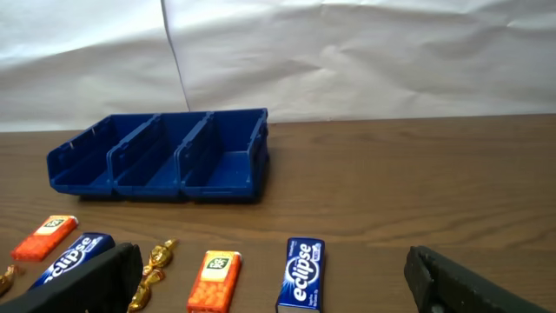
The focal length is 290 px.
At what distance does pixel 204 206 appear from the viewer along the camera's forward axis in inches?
15.63

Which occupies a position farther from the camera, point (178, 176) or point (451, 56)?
point (451, 56)

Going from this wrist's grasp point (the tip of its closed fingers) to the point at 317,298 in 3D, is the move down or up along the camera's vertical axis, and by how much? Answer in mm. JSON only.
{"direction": "down", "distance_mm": 88}

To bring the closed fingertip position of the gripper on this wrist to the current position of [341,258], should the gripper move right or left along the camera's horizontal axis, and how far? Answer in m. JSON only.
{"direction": "right", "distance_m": 0.069}

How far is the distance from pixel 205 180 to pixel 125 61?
35.0 centimetres

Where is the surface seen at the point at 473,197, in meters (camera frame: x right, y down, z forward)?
(0.255, 0.050, 0.366)

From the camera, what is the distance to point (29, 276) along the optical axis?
315 millimetres

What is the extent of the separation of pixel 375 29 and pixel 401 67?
0.09 metres

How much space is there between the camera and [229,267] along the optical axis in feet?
0.93

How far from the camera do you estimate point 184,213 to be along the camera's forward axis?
388 millimetres

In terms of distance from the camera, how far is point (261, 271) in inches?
11.64

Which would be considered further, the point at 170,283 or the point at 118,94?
the point at 118,94

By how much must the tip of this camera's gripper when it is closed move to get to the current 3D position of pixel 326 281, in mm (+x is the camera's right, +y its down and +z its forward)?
(49, 89, 179)

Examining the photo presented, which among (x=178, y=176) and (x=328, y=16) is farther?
(x=328, y=16)

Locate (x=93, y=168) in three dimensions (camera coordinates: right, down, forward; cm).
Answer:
(-30.4, 1.5, 46.9)

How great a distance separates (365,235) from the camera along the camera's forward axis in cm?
32.8

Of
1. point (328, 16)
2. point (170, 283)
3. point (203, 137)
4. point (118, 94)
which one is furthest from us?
point (118, 94)

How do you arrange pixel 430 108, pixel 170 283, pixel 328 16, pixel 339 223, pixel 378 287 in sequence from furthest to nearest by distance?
pixel 430 108 → pixel 328 16 → pixel 339 223 → pixel 170 283 → pixel 378 287

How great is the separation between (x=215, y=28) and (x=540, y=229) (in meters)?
0.56

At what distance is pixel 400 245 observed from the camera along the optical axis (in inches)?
12.18

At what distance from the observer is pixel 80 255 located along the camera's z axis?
304 millimetres

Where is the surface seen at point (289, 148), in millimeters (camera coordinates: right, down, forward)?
(25, -20, 523)

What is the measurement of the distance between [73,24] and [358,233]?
667 mm

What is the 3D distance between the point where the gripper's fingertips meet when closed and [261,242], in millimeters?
242

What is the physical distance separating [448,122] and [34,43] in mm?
877

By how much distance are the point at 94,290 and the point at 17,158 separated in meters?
0.71

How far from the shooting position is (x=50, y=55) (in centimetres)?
60.8
